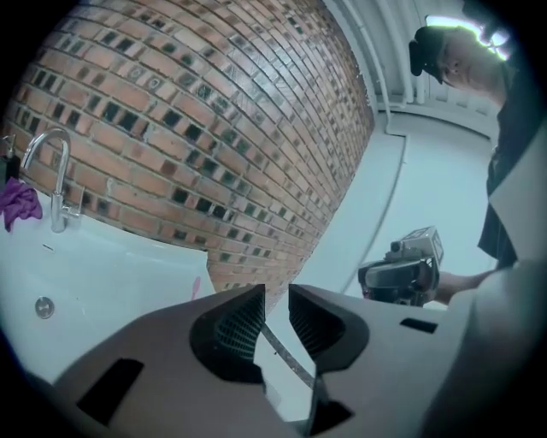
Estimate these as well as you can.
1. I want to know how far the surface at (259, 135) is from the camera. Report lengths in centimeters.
Depth: 42.3 cm.
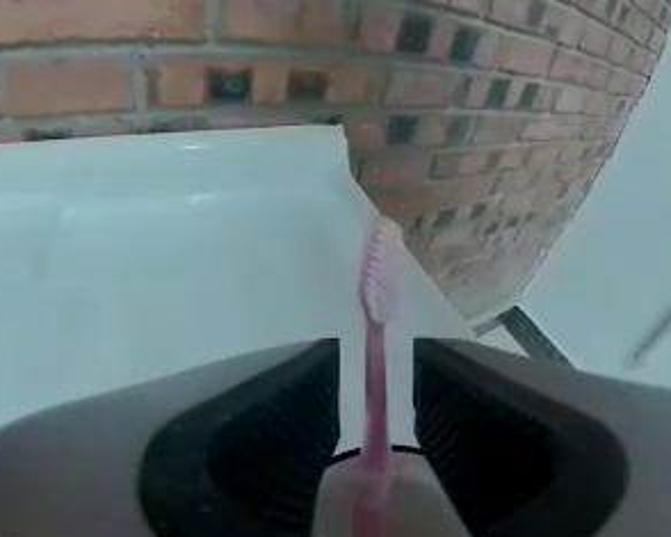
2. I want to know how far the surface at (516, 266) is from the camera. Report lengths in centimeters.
Depth: 95.1 cm.
